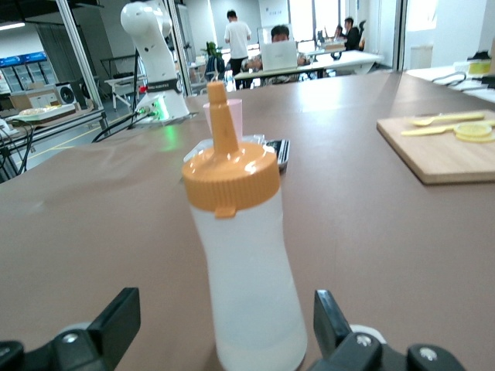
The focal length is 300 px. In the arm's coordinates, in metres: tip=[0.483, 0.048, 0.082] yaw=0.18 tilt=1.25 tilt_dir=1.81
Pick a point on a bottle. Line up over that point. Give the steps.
Bottle: pixel (230, 178)
Spot straight below the gripper: (245, 356)
Error right in the image ~ 0.013 m (measured in the arm's xy plane; from this camera angle, the point appears left of the landing spot)
Error up in the image ~ 0.006 m
Image right, in the arm's axes = (cos(yaw), sin(yaw)) = (cos(0.18), sin(0.18)) = (0.984, 0.179)
Image up, in the arm's axes = (-sin(yaw), cos(yaw)) = (-0.179, 0.984)
Move = error right * image right + error up * image up = 0.013 * (0.984, 0.179) + 0.006 * (-0.179, 0.984) = (0.012, 0.008) m
Goal = tip + move = (0.483, 0.048) + (0.012, 0.008) = (0.495, 0.056) m
Length of the move = sqrt(0.012**2 + 0.008**2) = 0.014 m
Lined up to begin with (within 0.02 m)? 0.014 < 0.02, so yes
